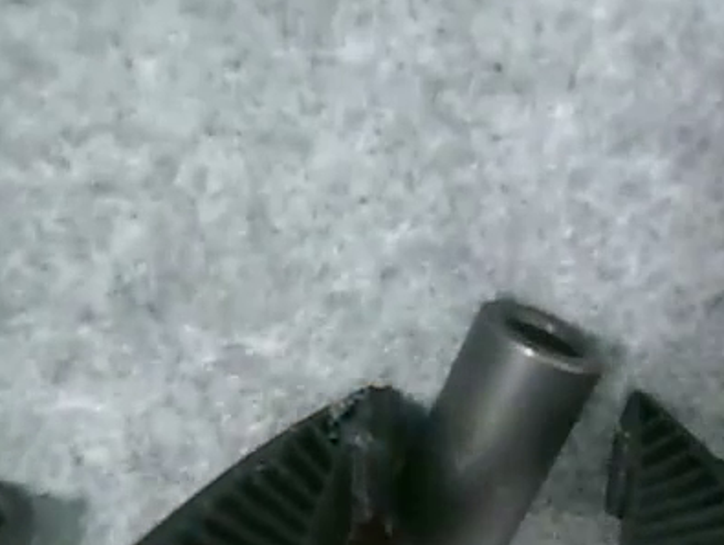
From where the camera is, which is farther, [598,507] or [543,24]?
[598,507]

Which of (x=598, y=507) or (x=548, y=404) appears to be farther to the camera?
(x=598, y=507)

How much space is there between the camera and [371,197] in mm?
108

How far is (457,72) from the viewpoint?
10.3 cm

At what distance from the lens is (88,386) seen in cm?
11.8

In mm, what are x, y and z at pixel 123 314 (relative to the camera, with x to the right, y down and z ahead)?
(-32, 6, 115)

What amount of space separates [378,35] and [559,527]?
77 millimetres

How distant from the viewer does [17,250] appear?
0.112 meters

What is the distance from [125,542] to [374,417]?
44 mm

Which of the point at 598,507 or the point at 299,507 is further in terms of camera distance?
the point at 598,507

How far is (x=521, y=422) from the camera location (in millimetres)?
102

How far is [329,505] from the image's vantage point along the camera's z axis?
103mm

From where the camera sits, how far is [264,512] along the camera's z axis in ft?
0.329

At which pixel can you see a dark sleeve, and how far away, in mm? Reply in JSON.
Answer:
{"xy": [495, 450], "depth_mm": 104}

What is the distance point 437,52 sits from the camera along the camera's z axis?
0.102 meters

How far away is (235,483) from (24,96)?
0.053 meters

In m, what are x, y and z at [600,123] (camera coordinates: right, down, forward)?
(0.031, -0.019, 0.104)
